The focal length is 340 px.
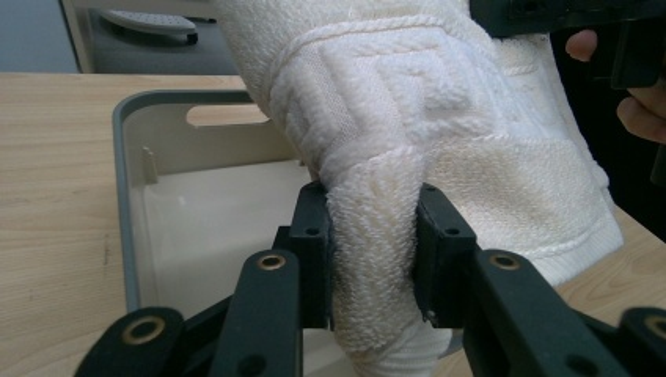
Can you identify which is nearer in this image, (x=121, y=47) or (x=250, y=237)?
(x=250, y=237)

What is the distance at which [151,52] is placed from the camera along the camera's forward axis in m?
1.570

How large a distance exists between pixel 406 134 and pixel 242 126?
0.885 ft

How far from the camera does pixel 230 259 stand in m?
0.284

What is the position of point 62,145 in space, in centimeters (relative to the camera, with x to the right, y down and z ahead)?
(-26.4, -4.2, 33.1)

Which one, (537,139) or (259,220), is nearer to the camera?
(537,139)

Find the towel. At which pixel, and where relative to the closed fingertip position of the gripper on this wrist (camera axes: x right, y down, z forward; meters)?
(377, 228), offset (0.001, 0.004, -0.026)

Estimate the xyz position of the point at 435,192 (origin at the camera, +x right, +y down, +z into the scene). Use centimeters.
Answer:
(2.9, 0.1, 9.5)

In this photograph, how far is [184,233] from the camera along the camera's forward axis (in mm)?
291

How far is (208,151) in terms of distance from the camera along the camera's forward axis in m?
0.336

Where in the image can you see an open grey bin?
(131, 128)

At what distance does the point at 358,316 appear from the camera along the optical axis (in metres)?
0.088

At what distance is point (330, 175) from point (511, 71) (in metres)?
0.125

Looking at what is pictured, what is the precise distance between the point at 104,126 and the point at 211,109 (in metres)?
0.119

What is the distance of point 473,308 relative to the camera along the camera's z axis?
0.238 ft

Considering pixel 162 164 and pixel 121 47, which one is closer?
pixel 162 164

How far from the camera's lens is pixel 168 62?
5.085ft

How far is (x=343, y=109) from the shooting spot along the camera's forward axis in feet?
0.296

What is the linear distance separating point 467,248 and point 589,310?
0.373m
